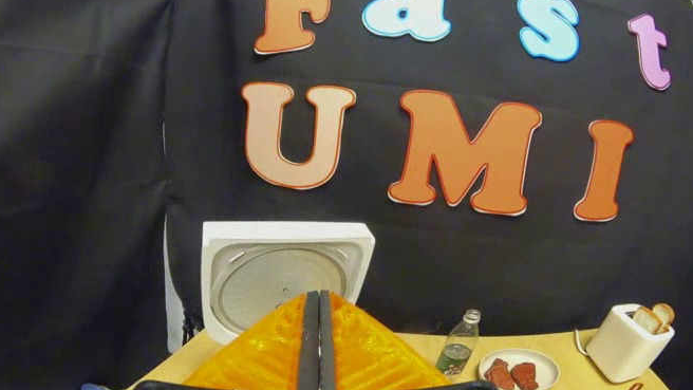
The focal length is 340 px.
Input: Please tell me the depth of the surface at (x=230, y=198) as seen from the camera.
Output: 943 millimetres
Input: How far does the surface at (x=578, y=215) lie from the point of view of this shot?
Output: 746 millimetres
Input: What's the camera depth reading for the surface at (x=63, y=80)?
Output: 520 millimetres
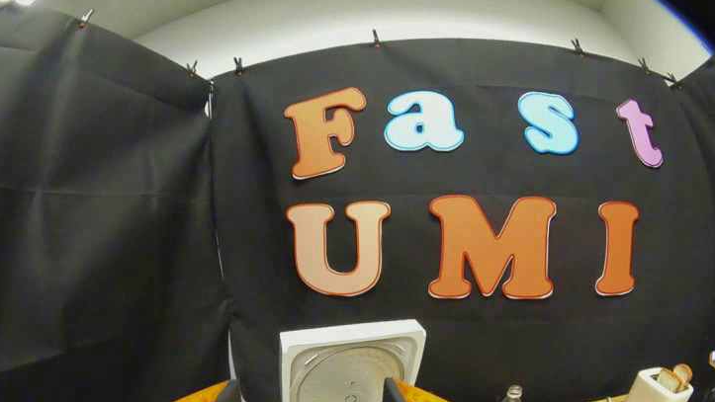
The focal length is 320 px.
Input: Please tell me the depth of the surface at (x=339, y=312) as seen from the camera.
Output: 877 millimetres
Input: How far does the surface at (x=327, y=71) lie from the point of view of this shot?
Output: 1020 millimetres
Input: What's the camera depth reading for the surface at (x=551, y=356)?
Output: 688 millimetres
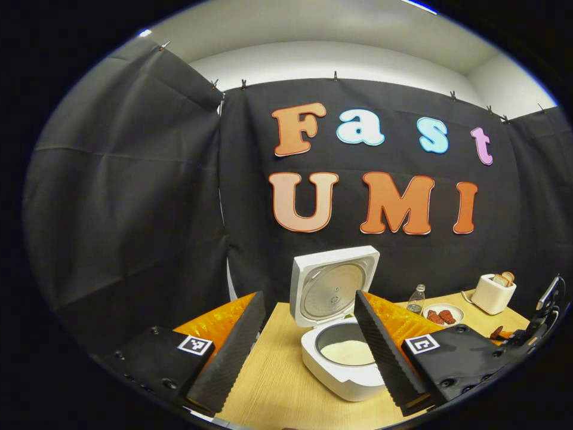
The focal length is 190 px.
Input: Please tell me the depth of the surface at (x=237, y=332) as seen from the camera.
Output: 89 millimetres
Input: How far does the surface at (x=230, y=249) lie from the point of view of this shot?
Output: 975 millimetres
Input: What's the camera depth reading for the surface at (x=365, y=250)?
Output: 430 millimetres
